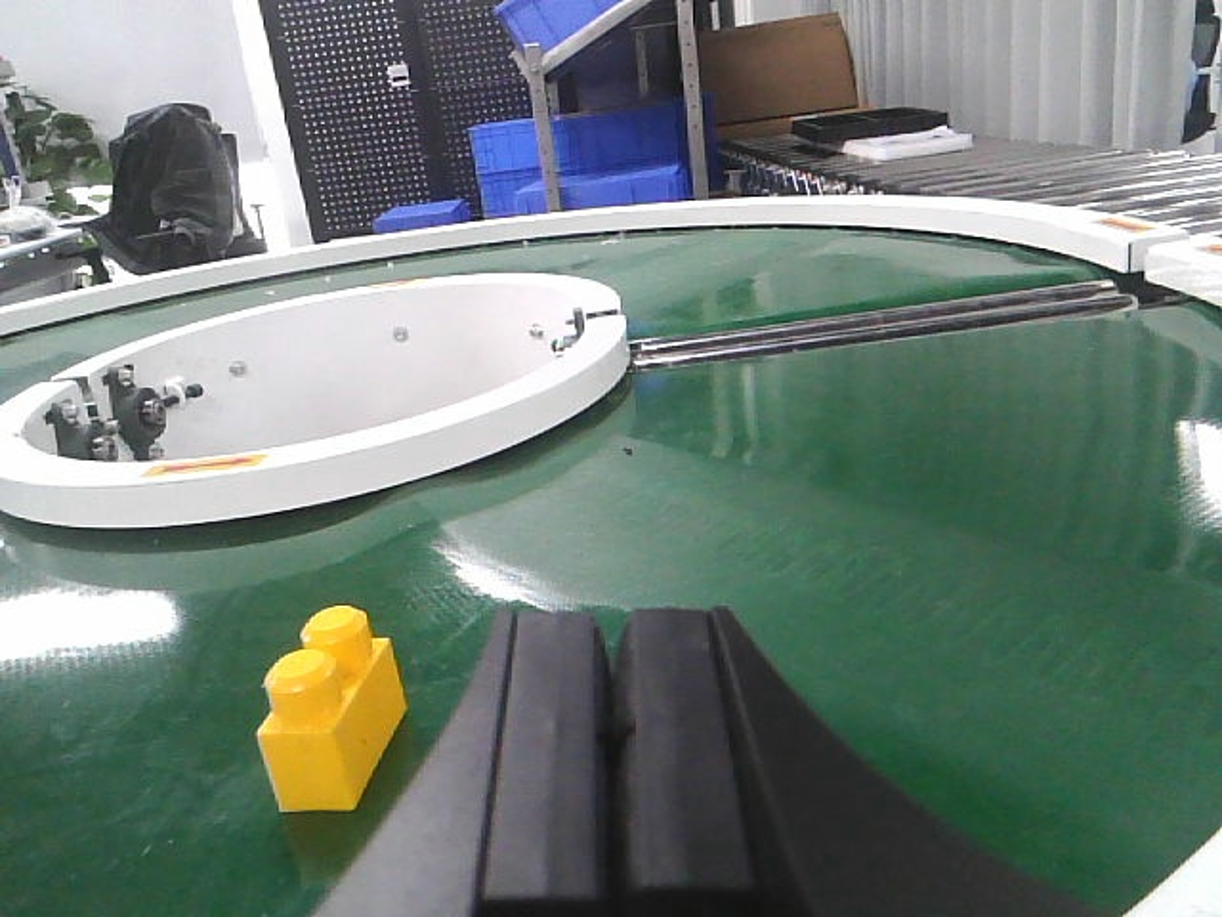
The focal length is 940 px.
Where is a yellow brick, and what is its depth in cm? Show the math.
Position in the image: (329, 709)
Endpoints: (332, 606), (332, 810)
Size in pixels = 810 - 606 = 204 px
Real size ≈ 7.8 cm
Distance = focal length · real size / size in pixels = 940 · 7.8 / 204 = 35.9 cm
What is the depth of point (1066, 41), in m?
2.370
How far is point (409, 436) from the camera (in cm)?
64.5
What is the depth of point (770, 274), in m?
1.187
